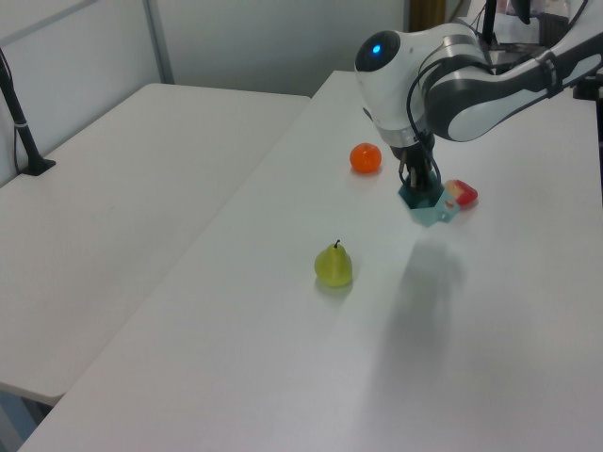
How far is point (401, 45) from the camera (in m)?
0.784
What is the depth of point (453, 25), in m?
0.812
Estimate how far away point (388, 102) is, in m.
0.829
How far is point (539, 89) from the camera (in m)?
0.749
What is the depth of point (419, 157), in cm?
95.7
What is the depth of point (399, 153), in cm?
95.2
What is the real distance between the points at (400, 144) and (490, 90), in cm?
19.8
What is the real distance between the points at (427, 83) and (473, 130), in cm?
9.3
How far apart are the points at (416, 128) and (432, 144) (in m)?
0.083
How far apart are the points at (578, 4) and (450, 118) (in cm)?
21.6
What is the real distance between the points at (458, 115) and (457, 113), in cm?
0.3
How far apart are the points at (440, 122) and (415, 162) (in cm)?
19.6
